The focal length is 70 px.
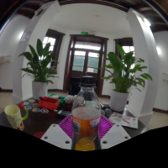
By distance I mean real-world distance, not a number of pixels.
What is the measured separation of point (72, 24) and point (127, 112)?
3683 mm

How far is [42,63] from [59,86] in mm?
3211

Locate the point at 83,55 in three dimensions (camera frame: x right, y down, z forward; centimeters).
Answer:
(-2.6, -142.5, 353.3)

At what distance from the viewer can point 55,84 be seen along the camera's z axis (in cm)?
347.2

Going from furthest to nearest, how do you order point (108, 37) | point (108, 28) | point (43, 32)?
point (108, 37)
point (108, 28)
point (43, 32)

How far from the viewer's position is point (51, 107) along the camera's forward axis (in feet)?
1.372

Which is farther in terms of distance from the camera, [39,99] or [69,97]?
[69,97]

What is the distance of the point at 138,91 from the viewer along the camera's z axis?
3.323 feet

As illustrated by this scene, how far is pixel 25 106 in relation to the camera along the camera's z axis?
0.363m

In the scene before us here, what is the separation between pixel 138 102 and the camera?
3.222 feet

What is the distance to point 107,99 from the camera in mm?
3233

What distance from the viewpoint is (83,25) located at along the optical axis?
2.521 m

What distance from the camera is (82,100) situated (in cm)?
10.5

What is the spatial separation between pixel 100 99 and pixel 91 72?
1.385 meters

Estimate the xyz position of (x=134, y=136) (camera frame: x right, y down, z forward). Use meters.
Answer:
(0.235, 0.248, 0.207)

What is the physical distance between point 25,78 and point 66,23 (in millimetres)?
3007

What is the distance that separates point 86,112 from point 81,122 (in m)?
0.016

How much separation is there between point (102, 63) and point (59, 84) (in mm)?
2333

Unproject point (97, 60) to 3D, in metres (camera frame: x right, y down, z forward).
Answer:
(0.697, -1.214, 3.539)

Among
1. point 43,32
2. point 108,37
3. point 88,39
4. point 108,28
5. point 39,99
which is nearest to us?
point 39,99

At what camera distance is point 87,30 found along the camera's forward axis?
9.829 feet

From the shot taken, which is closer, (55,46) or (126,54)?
(126,54)

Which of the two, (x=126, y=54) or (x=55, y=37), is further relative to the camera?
(x=55, y=37)
